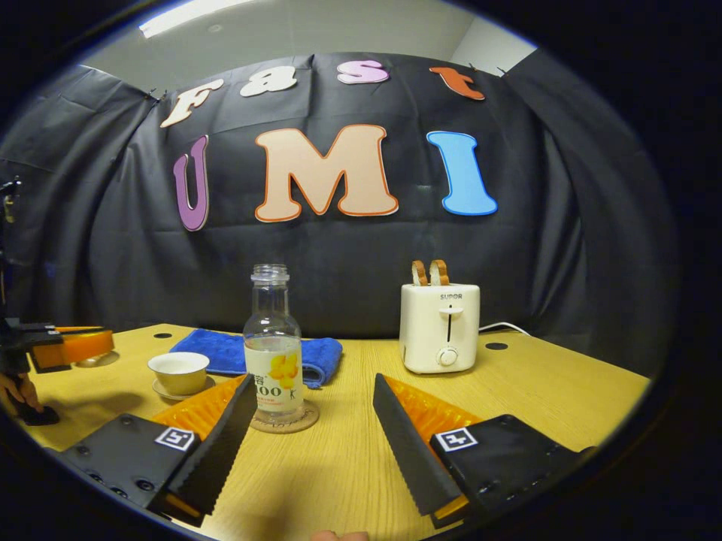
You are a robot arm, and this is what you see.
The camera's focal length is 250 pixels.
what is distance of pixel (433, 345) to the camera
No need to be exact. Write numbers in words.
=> thirty-six centimetres
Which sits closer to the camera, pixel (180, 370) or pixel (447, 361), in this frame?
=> pixel (180, 370)
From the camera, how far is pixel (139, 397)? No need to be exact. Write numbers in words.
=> eighteen centimetres
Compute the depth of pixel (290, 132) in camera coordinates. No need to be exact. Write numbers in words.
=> sixty centimetres
